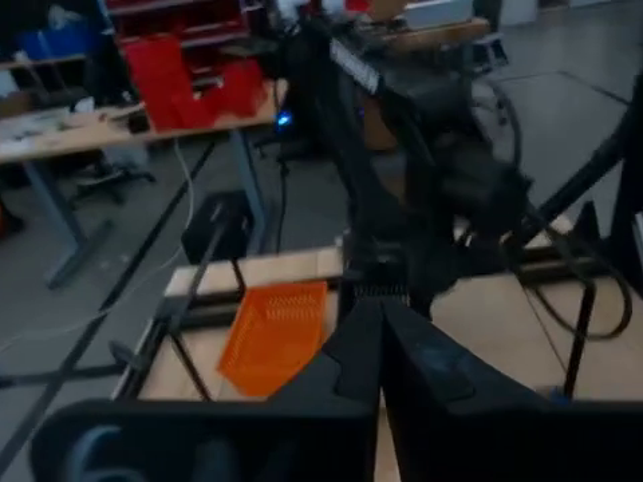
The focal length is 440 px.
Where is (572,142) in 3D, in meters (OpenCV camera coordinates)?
(1.721, -0.675, 2.863)

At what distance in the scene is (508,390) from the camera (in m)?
0.06

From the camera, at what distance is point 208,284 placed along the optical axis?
2.617ft

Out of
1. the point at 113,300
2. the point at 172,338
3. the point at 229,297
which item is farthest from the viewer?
the point at 113,300

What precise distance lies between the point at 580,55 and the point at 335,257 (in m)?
4.66

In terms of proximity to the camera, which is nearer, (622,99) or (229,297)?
(229,297)

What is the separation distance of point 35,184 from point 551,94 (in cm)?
397.8

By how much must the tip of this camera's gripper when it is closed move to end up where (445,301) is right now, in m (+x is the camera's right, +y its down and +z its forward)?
(0.157, 0.065, 0.488)

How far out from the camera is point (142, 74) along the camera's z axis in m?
1.96

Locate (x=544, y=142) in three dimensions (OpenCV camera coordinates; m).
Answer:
(1.558, -0.687, 2.933)

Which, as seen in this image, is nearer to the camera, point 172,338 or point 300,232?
point 172,338

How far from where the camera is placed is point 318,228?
8.612 ft

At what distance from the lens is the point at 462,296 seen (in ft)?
1.96

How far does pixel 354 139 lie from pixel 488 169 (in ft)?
0.80

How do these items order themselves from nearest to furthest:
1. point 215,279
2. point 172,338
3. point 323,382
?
1. point 323,382
2. point 172,338
3. point 215,279

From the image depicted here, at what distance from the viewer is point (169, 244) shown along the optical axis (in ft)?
9.26

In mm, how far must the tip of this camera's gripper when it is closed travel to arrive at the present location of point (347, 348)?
35

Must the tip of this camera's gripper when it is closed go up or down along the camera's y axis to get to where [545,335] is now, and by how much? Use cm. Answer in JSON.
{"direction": "down", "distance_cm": 9.6}

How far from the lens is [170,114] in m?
2.04

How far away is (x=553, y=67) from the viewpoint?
13.212ft

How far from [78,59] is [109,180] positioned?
124.2 centimetres

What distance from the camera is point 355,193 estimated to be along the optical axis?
59.6 centimetres

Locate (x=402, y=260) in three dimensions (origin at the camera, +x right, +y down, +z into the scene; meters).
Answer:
(0.092, 0.022, 0.486)

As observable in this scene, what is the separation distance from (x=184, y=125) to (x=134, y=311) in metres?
0.98

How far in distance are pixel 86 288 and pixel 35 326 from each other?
12.37 inches

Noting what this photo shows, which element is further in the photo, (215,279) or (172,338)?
(215,279)

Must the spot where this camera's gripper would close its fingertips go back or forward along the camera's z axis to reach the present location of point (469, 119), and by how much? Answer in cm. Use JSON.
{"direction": "forward", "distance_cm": 31.5}
